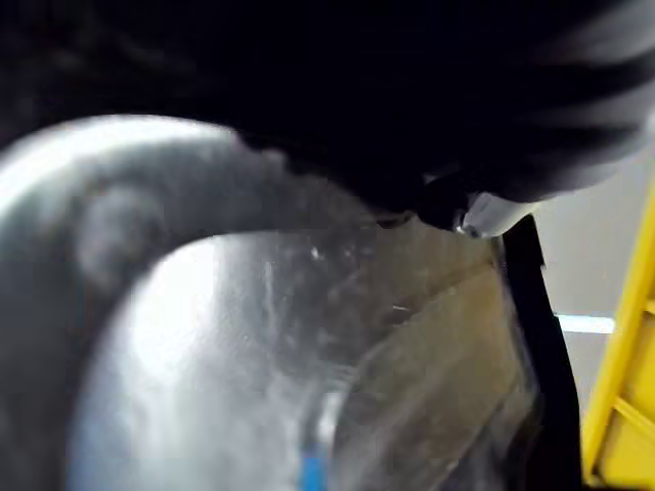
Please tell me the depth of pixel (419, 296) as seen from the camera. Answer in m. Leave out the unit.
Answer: 0.113
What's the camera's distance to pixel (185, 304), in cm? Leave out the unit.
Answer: 9.0
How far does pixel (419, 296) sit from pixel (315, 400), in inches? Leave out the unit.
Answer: 1.9
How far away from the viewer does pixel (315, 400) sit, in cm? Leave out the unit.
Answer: 9.6
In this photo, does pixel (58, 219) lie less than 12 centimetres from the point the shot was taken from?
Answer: Yep
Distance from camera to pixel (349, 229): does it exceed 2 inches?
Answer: Yep
